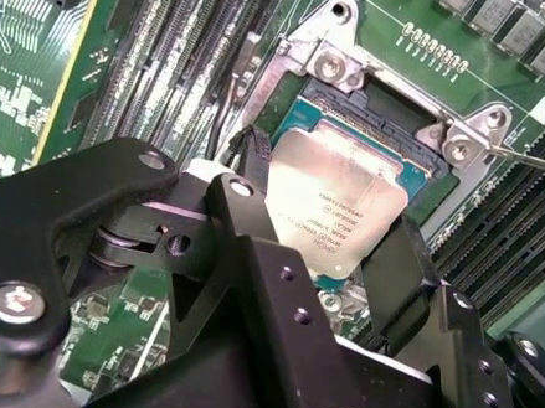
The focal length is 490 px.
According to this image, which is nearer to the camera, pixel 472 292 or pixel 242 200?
pixel 242 200

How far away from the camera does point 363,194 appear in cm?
14.9

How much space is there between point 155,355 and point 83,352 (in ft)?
0.104

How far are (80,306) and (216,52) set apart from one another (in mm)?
117

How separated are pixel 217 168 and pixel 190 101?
0.103ft

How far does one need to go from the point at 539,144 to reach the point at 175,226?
0.376ft

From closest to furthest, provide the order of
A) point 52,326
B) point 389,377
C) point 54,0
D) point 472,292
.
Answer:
point 52,326 → point 389,377 → point 54,0 → point 472,292

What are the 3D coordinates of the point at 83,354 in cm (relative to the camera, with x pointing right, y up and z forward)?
(-8.1, -6.5, 20.9)

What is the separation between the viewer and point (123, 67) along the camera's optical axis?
14.6 centimetres

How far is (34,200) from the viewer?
0.082m

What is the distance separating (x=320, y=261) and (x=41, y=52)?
0.347 ft

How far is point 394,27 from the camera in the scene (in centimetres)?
13.8

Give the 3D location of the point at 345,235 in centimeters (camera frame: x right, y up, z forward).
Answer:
(2.3, -1.0, 15.6)

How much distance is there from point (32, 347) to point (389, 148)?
115 millimetres

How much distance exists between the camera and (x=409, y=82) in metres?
0.145

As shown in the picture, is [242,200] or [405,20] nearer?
[242,200]

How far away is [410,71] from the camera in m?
0.143

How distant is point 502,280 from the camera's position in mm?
172

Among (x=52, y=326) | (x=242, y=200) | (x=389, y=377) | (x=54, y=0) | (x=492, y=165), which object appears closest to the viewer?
(x=52, y=326)

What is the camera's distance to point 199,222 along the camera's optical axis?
10.8cm

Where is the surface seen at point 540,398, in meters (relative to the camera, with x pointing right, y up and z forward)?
(0.058, -0.042, 0.102)

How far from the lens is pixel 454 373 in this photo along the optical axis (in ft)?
0.293

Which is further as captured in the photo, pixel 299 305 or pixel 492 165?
pixel 492 165
